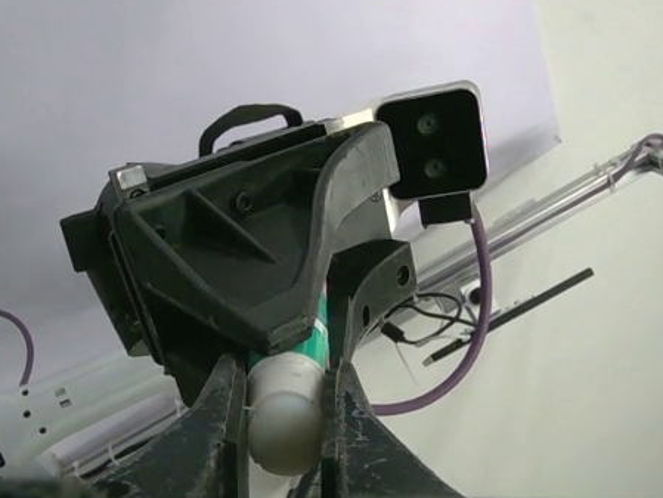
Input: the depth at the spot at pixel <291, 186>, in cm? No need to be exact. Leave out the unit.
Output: 21
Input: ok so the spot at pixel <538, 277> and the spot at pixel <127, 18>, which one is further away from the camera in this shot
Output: spot at pixel <538, 277>
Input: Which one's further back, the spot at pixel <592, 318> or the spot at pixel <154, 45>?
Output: spot at pixel <592, 318>
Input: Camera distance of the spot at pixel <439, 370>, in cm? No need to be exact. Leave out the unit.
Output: 120
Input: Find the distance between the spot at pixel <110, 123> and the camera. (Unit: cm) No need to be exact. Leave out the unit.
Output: 72
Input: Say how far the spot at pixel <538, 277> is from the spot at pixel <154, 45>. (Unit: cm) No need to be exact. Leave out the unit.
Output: 78
